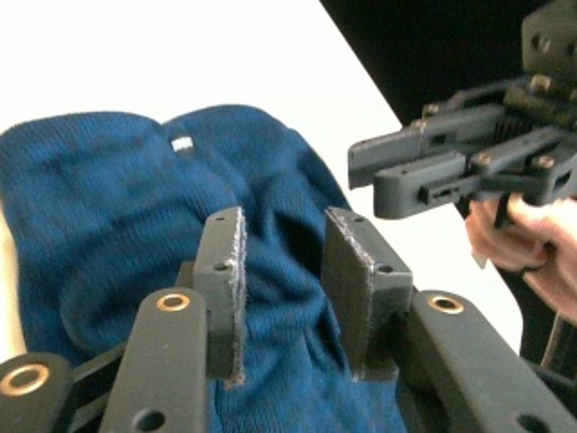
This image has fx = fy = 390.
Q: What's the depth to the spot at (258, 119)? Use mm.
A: 209 mm.
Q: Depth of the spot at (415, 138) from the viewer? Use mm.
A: 207 mm.
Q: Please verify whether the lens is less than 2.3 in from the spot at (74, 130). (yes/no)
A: No.
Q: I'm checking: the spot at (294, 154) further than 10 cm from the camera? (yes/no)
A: Yes.
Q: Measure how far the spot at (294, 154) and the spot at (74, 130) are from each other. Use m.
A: 0.111 m.
